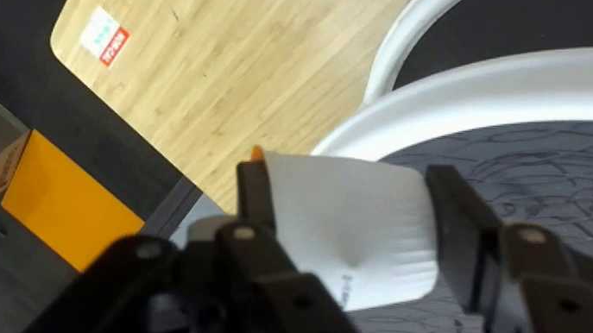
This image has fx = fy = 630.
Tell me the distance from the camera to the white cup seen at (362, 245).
Approx. 0.164 m
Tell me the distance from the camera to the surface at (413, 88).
Approx. 0.240 m
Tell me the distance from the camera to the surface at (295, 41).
Approx. 0.456 m
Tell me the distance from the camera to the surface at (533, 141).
Approx. 0.224 m
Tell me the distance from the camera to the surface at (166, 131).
Approx. 0.572 m
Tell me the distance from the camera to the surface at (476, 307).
Approx. 0.145 m
